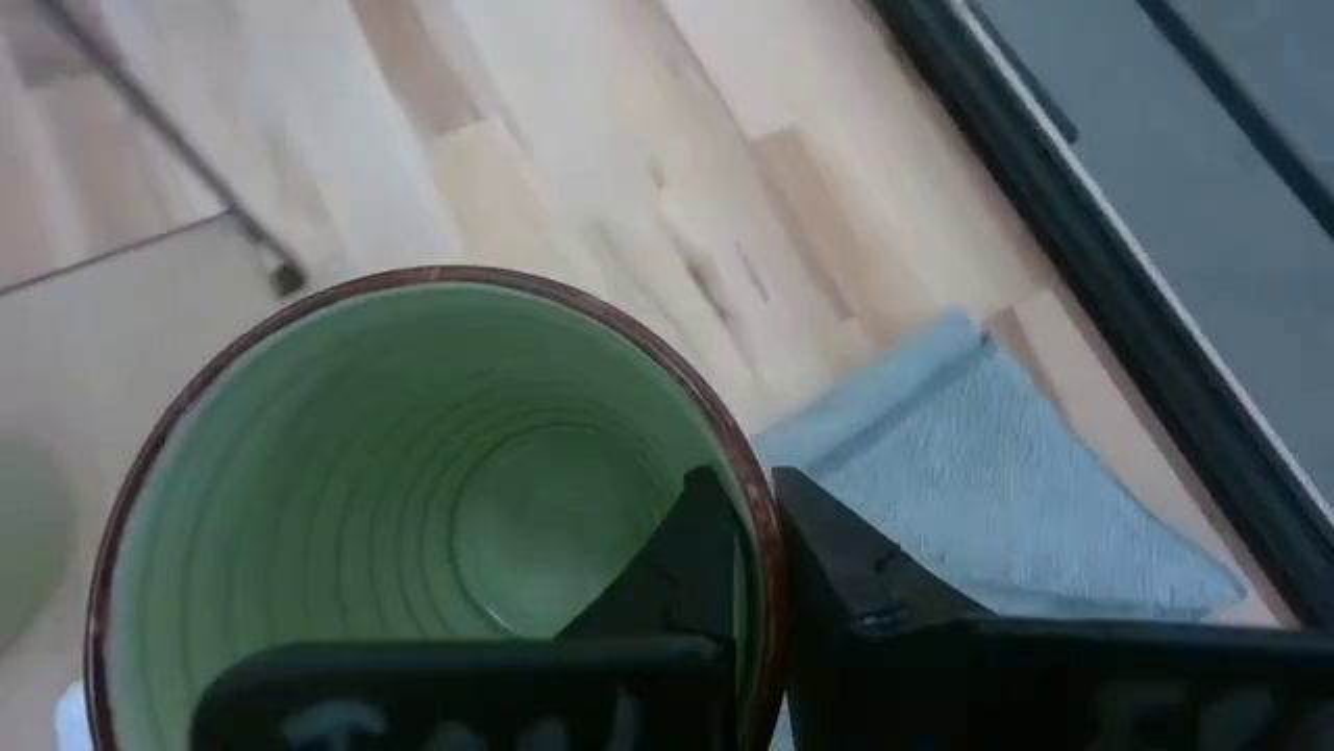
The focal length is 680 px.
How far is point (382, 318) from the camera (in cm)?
10.8
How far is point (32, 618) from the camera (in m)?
0.181
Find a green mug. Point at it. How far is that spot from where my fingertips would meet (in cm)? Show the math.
Where the fingertips would meet: at (734, 494), depth ≈ 10.9 cm
Green mug: at (409, 468), depth ≈ 14.0 cm
Forward = object depth − fingertip depth = 14.0 − 10.9 = 3.1 cm
Right of the fingertips ≈ -6.4 cm
Down from the fingertips ≈ 0.0 cm
Straight-line distance = √(forward² + right² + down²) = √(3.1² + (-6.4)² + 0.0²) = 7.1 cm
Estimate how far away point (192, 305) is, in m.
0.212
